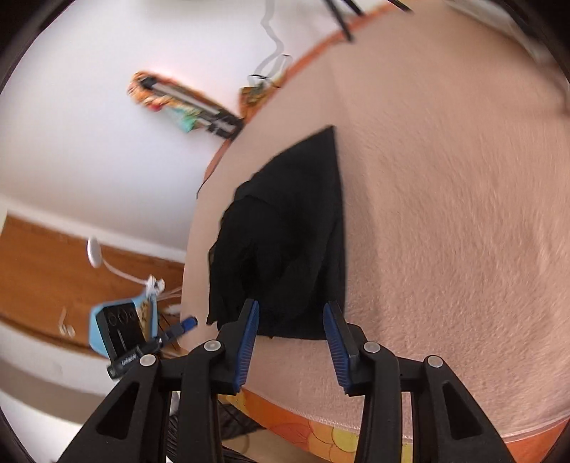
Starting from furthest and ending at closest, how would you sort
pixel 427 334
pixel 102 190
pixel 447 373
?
pixel 102 190
pixel 427 334
pixel 447 373

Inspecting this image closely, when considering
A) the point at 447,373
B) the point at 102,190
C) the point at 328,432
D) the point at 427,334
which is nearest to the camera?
the point at 447,373

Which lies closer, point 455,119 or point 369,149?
point 455,119

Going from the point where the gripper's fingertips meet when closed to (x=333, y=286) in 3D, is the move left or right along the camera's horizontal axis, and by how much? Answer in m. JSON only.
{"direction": "right", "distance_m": 0.036}

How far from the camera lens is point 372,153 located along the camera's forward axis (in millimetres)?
185

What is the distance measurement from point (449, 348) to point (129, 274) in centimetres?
175.1

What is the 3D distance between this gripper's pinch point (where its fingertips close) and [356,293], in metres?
0.07

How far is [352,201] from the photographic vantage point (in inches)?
7.72

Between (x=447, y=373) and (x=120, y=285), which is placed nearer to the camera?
(x=447, y=373)

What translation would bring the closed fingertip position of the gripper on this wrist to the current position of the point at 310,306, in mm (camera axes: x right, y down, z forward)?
(18, 16, 54)

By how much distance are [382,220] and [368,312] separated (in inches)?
2.93

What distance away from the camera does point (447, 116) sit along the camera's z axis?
0.410 feet

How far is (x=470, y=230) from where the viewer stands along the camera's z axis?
0.357 ft

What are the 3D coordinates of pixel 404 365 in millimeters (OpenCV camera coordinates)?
(47, 48, 69)

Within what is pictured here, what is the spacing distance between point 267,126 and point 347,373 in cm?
43.5

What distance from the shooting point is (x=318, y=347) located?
18.8 centimetres

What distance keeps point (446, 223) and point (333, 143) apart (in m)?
0.15

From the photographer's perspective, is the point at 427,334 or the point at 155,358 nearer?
the point at 155,358

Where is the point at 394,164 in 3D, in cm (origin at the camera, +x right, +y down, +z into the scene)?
(9.2, -7.0, 16.5)

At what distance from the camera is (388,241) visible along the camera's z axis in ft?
0.53

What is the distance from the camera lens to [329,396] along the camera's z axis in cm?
16.0

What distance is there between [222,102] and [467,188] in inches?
22.73

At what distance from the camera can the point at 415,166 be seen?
0.15m

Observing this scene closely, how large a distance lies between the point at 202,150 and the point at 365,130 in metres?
0.62

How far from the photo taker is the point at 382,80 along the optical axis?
0.18 metres

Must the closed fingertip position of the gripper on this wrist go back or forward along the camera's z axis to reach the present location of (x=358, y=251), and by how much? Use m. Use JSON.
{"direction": "forward", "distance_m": 0.052}

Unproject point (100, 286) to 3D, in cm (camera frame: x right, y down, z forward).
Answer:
(-126.1, 27.6, 106.0)
